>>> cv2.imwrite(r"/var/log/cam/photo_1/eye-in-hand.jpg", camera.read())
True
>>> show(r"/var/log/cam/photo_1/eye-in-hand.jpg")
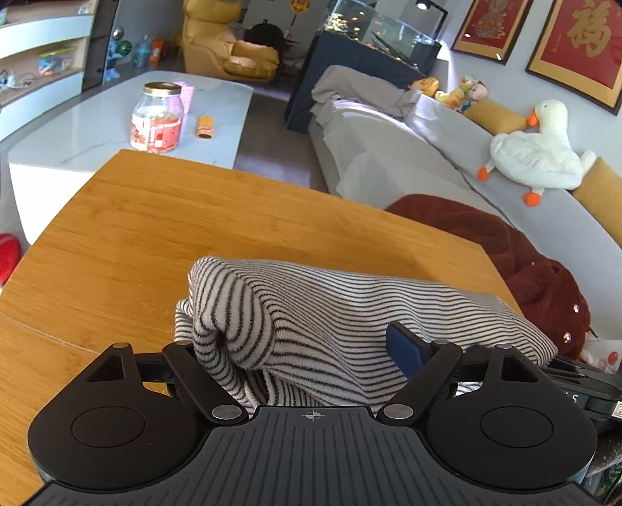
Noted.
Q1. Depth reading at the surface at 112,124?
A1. 56.2 cm

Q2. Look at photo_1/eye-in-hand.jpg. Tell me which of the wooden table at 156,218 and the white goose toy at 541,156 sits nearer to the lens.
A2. the wooden table

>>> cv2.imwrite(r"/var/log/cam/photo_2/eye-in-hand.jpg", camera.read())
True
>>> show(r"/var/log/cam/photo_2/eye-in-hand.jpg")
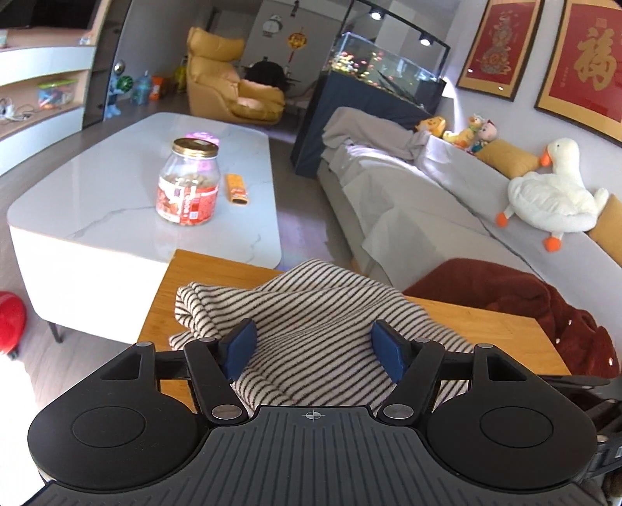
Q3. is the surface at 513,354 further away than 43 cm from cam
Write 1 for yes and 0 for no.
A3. 0

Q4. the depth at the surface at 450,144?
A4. 163.9 cm

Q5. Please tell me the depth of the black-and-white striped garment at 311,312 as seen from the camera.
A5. 16.3 cm

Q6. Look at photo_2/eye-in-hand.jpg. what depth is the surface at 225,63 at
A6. 199.5 cm

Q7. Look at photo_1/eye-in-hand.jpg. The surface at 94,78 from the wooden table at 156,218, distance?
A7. 284.3 cm

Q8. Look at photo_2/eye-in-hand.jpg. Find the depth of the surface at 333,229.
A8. 161.1 cm

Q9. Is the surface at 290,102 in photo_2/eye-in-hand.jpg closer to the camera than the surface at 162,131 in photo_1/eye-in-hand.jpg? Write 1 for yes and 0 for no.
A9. 0

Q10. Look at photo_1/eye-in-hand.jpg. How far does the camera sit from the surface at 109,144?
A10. 49.1 cm

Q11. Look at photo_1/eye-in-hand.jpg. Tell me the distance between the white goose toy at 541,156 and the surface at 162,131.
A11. 126.3 cm

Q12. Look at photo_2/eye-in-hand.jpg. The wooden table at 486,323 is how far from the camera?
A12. 34.2 cm

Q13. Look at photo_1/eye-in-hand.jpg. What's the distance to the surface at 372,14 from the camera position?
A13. 161.4 cm

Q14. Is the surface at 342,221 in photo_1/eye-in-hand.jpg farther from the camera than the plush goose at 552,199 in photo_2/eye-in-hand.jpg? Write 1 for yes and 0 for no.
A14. 0

